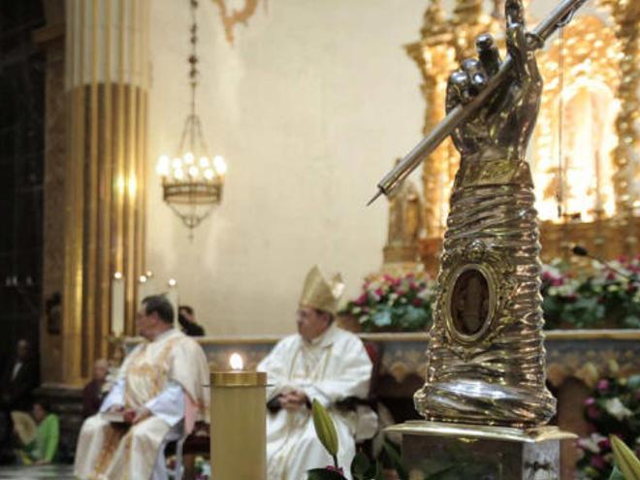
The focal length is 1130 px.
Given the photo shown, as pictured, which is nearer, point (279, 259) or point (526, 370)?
point (526, 370)

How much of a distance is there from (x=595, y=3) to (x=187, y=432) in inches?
204

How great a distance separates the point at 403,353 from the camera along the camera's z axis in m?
6.53

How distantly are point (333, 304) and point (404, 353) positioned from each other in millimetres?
622

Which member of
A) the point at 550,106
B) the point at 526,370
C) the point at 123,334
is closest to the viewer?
the point at 526,370

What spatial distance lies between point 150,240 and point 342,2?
349 centimetres

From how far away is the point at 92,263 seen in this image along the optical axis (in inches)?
455

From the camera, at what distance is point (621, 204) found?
8.54 m

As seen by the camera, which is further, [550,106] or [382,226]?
[382,226]

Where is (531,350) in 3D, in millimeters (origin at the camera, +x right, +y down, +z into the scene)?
(414, 216, 2194)

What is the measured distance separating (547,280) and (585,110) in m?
2.13

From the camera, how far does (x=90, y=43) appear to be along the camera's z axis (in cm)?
1178

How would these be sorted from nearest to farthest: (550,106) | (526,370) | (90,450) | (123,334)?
(526,370), (90,450), (550,106), (123,334)

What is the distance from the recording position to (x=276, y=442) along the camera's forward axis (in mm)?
5849

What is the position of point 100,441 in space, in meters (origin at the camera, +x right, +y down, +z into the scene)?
(-1.25, 1.15, 6.44)

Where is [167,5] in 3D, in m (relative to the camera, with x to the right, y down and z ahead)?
(-1.70, -2.61, 12.55)

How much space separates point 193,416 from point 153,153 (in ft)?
20.7

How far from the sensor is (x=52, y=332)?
12425 mm

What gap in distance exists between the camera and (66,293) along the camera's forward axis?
11.8 m

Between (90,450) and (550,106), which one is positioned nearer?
(90,450)

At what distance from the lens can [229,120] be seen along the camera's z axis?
12.8m

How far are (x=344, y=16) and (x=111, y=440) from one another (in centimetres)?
747

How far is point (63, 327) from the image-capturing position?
11.9m
